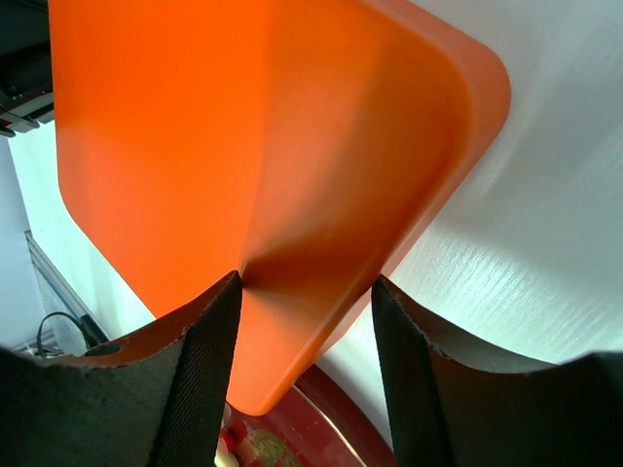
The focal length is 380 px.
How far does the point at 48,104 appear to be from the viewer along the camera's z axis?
21.3cm

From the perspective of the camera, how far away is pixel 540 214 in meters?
0.136

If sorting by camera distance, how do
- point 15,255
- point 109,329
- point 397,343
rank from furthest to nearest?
1. point 15,255
2. point 109,329
3. point 397,343

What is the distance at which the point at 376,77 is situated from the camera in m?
0.098

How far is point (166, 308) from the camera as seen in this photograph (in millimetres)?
198

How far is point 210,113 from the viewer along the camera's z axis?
138 millimetres

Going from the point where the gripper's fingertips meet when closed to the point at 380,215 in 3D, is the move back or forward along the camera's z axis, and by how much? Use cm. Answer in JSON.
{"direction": "back", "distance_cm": 4.0}

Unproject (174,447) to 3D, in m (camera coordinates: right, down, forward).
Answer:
(-0.028, 0.044, 0.077)

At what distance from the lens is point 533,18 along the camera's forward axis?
118 mm

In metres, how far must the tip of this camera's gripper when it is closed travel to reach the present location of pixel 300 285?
0.014

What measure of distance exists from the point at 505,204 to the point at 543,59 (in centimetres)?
5.0

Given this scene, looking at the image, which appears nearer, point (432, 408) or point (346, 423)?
point (432, 408)

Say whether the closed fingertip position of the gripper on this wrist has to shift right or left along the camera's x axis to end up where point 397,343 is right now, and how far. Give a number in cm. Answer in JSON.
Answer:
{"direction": "right", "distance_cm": 2.5}

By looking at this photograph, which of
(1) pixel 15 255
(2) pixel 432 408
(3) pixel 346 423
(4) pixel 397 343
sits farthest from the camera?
(1) pixel 15 255

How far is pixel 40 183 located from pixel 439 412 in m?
0.609

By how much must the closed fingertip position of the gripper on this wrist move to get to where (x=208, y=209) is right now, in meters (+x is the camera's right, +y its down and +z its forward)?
(-0.039, -0.027, 0.005)

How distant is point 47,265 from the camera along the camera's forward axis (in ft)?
2.108

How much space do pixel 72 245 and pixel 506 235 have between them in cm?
55.1

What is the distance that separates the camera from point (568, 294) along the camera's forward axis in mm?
139

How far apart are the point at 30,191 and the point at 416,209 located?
0.643 m

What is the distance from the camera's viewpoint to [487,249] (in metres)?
0.153

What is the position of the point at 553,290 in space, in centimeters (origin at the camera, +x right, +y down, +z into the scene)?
(9.0, 2.2, 14.2)

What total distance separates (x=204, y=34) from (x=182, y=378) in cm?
11.1

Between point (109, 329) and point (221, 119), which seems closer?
point (221, 119)

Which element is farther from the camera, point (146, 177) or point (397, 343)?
point (146, 177)

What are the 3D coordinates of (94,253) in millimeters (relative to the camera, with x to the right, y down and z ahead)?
(-271, 25, 470)

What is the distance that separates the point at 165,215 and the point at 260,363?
0.259 ft
